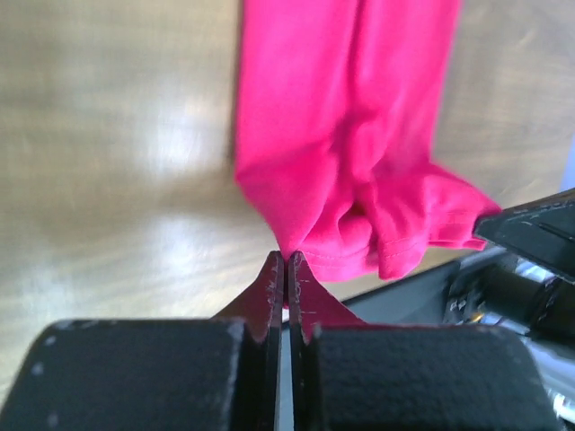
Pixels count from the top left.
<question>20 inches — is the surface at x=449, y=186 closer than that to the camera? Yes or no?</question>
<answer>yes</answer>
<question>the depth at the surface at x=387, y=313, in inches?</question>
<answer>Estimated at 13.0 inches.</answer>
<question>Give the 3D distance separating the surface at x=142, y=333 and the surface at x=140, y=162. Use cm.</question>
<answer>My estimate is 14.7 centimeters.</answer>
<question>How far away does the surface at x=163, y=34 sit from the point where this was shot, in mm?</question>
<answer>Looks like 157 millimeters.</answer>
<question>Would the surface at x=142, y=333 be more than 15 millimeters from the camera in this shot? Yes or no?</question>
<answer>yes</answer>
